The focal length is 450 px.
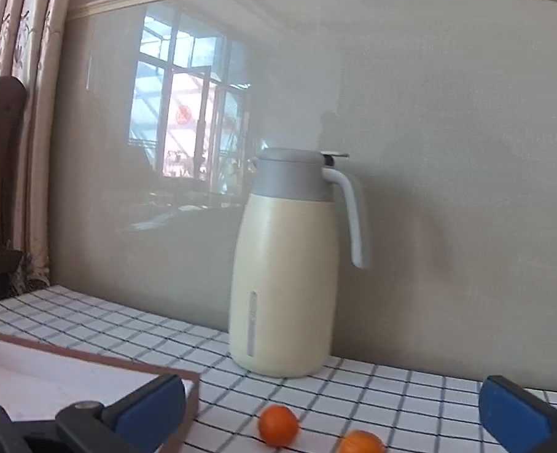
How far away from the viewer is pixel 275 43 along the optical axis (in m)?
0.675

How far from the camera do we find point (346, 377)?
0.563m

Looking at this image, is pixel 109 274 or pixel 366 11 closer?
pixel 366 11

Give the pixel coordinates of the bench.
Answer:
(468, 406)

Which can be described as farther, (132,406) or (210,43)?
(210,43)

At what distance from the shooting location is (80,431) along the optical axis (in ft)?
0.249

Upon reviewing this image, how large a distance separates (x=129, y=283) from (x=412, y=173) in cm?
52.7

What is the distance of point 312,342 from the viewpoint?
550 millimetres

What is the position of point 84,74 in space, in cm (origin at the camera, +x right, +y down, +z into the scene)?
(-39.5, -30.9, 83.3)

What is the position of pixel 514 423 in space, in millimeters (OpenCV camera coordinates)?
(61, 51, 100)

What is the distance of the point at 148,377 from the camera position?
446 millimetres

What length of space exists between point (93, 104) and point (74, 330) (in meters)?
0.438

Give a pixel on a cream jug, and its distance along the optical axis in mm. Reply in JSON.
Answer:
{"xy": [283, 271], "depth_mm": 533}

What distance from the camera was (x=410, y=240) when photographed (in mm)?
614

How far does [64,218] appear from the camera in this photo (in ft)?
2.849

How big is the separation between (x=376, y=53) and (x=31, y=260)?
751 millimetres

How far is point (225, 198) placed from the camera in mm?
721

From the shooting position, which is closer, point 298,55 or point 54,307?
point 298,55

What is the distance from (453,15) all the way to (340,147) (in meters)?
0.257
